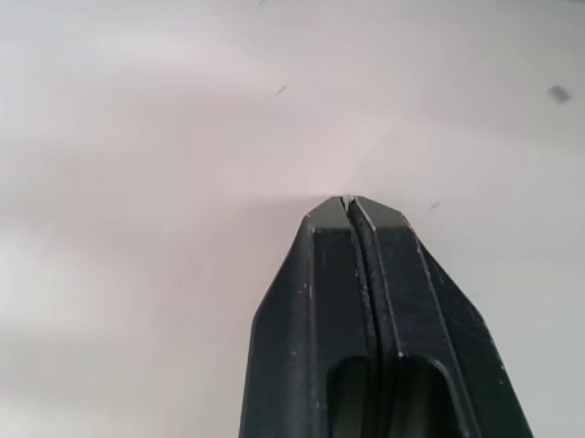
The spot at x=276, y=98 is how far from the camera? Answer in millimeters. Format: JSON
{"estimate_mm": 113}
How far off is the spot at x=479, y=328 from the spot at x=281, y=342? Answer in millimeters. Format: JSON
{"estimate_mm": 26}
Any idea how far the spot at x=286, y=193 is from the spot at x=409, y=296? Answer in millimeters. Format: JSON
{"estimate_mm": 47}
